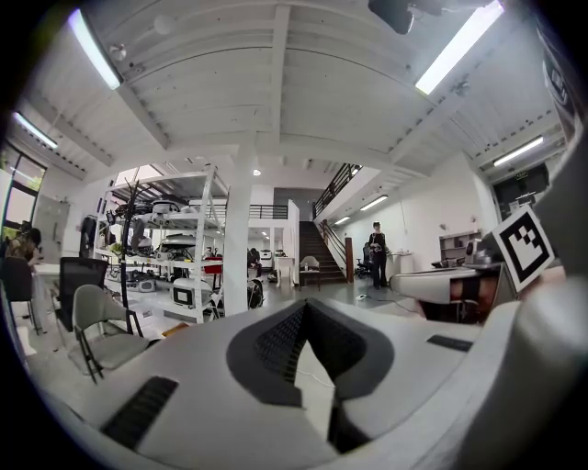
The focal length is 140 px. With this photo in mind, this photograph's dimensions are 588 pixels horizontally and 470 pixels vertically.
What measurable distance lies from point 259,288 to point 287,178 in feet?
22.540

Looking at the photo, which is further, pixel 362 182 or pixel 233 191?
pixel 362 182

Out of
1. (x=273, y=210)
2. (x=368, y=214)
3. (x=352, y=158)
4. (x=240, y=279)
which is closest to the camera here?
(x=240, y=279)

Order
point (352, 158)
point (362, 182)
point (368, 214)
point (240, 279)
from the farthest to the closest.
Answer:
point (368, 214)
point (362, 182)
point (352, 158)
point (240, 279)

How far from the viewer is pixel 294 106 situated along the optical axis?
132.0 centimetres

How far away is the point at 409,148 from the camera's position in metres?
1.577

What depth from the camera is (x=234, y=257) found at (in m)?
1.385

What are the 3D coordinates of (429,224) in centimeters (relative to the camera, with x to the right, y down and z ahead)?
(277.2, -15.1, 236.4)

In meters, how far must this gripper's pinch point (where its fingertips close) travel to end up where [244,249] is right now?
1.528

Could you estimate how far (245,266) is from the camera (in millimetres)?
1506

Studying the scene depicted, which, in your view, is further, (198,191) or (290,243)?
(290,243)

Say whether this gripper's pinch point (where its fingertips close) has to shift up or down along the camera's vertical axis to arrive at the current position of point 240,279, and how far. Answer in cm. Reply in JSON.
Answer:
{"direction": "down", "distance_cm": 46.5}

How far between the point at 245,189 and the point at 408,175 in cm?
342.8

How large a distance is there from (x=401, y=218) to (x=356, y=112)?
2887 mm

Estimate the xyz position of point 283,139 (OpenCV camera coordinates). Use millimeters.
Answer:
(-252, -1309, 1738)

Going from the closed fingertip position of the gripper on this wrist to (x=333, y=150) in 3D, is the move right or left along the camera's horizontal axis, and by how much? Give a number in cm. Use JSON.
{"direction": "right", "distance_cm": 46.2}

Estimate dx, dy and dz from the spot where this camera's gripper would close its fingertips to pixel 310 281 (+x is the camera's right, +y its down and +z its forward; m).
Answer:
(0.248, 1.259, 3.390)

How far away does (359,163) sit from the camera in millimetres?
2102

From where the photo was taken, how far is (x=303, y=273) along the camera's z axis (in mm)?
3010

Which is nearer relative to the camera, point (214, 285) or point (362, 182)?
point (214, 285)

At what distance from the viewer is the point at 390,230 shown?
3535mm

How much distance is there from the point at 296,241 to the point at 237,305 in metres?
2.275

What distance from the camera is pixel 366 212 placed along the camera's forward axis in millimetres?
4643

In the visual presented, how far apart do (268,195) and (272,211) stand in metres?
1.001

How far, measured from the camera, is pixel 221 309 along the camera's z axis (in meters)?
1.416

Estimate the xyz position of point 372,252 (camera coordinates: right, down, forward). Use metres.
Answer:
(1.594, 0.483, 2.885)

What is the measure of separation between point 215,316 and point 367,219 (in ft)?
15.922
